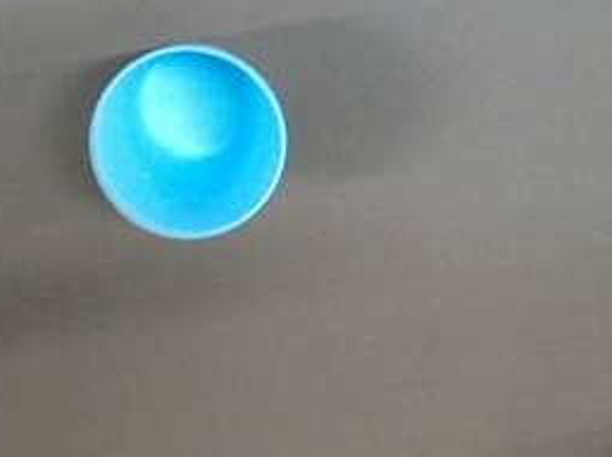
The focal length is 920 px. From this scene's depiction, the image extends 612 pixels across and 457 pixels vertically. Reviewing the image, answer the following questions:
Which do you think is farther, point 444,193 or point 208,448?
point 208,448

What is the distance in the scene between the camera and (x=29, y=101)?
43.8 cm

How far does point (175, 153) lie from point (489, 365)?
0.674 feet

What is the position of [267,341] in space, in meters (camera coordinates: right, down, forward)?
(-0.021, 0.061, 0.488)

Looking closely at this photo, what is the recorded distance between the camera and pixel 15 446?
1.633 feet

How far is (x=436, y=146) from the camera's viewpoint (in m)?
0.46

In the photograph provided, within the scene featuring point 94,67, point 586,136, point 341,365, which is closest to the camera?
point 94,67

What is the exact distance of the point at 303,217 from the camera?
0.47 meters

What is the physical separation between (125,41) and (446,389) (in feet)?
0.81

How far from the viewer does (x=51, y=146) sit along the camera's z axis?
0.45 metres

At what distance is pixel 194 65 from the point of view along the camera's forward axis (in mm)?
419

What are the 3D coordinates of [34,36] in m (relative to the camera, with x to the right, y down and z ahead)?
(-0.125, -0.088, 0.429)

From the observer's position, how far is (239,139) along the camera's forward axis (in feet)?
1.40

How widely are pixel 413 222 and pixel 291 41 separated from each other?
4.25 inches

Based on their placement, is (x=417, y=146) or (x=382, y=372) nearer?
(x=417, y=146)

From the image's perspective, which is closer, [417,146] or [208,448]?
[417,146]

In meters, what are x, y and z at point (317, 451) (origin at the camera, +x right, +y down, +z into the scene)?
(0.007, 0.126, 0.513)

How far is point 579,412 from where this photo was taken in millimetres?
516

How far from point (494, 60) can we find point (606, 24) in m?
0.05

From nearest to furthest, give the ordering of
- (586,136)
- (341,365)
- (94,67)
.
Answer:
(94,67) → (586,136) → (341,365)

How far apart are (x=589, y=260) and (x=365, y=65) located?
15.5cm

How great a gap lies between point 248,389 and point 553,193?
0.19 m

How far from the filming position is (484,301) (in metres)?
0.49
